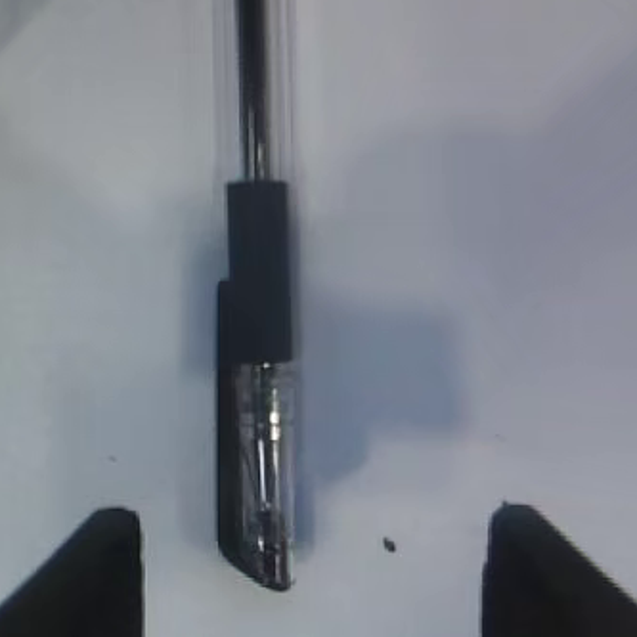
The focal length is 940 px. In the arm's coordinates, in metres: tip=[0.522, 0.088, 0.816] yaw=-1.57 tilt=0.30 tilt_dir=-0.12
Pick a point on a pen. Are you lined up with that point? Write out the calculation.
Pen: pixel (261, 284)
Going straight down, the gripper lands at: (301, 502)
Error right in the image ≈ -0.007 m
Error up in the image ≈ 0.036 m
Image right, in the arm's axes = (cos(yaw), sin(yaw)) = (cos(-1.57), sin(-1.57)) = (0.001, -1.000)
Image up, in the arm's axes = (-sin(yaw), cos(yaw)) = (1.000, 0.001)
Move = error right × image right + error up × image up = -0.007 × (0.001, -1.000) + 0.036 × (1.000, 0.001) = (0.036, 0.007) m
Target = tip + move = (0.522, 0.088) + (0.036, 0.007) = (0.558, 0.095) m
Length of the move = √(0.036² + 0.007²) = 0.037 m
Lined up (within 0.02 m)? 0.037 ≥ 0.02, so no
